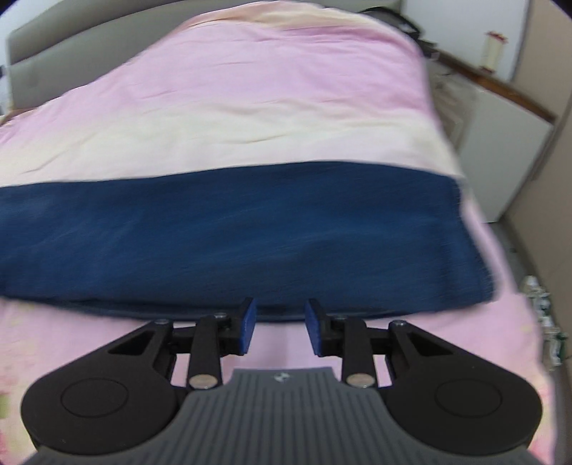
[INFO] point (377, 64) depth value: 48.9 centimetres
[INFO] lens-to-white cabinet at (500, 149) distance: 80.5 centimetres
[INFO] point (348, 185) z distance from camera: 28.5 centimetres
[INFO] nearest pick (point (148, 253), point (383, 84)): point (148, 253)
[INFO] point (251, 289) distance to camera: 21.7 centimetres
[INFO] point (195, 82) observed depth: 47.2 centimetres
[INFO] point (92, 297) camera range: 20.7 centimetres
